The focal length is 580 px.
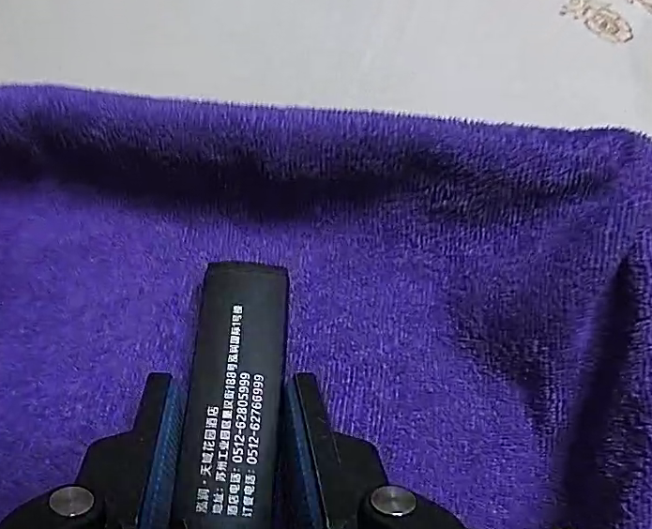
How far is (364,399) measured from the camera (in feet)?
0.426

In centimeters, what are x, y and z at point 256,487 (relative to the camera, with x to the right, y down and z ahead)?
(-1.3, 4.4, 10.8)

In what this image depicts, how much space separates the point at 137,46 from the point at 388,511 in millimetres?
188

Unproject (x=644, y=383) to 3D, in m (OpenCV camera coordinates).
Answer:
(0.065, 0.024, 0.103)

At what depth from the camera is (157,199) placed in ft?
0.489

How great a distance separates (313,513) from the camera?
7.8 centimetres

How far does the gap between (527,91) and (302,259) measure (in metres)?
0.106

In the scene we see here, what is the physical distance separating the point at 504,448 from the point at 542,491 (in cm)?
1.4

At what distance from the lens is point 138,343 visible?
0.445 feet

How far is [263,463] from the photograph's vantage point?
0.363 ft

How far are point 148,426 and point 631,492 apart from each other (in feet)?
0.301

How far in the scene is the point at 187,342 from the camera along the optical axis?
0.447ft

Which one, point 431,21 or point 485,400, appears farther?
point 431,21

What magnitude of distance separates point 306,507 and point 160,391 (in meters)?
0.040

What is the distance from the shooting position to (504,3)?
0.700 feet

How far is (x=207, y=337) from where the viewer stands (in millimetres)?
124

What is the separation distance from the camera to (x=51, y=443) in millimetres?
122

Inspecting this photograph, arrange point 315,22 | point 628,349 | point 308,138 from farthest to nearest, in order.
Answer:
point 315,22
point 308,138
point 628,349

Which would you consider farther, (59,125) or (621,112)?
(621,112)

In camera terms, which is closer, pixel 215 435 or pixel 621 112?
pixel 215 435

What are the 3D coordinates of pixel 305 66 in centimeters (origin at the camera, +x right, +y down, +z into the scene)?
(-0.6, -6.9, 19.3)

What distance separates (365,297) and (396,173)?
0.031 m

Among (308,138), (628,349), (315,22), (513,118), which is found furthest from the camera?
(315,22)
